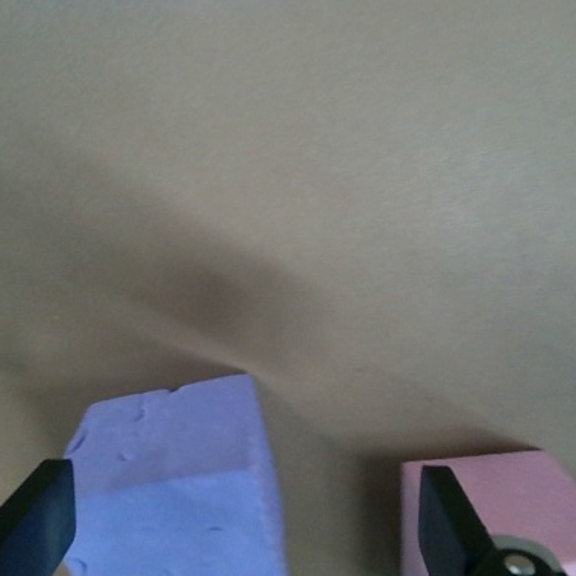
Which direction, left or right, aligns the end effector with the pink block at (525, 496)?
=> Right
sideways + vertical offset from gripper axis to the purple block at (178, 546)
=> Left: 1.9 centimeters; down: 1.4 centimeters
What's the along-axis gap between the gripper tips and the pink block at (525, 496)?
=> 4.3 centimeters
